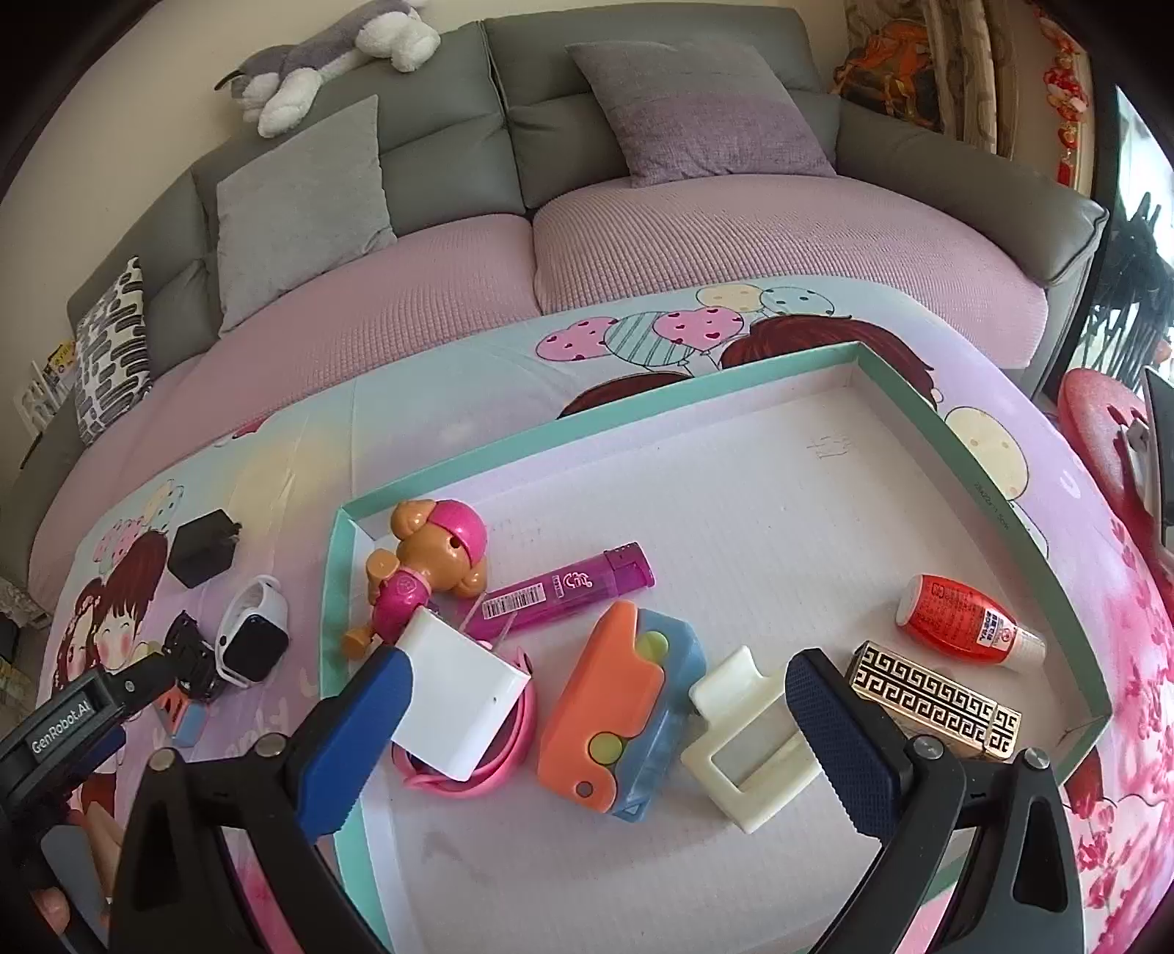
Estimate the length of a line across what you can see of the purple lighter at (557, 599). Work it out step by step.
Physical span: about 1.8 cm
Edge pixels: (548, 572), (563, 616)
Apparent span = sqrt((563 - 548)^2 + (616 - 572)^2) = 46 px
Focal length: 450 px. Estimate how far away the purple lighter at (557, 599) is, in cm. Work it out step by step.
Depth = focal length * physical span / apparent span = 450 * 1.8 / 46 = 17.6 cm
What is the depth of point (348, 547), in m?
0.197
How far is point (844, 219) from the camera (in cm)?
42.3
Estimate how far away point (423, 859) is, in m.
0.127
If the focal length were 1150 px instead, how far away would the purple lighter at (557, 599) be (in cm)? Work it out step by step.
Depth = focal length * physical span / apparent span = 1150 * 1.8 / 46 = 45.0 cm
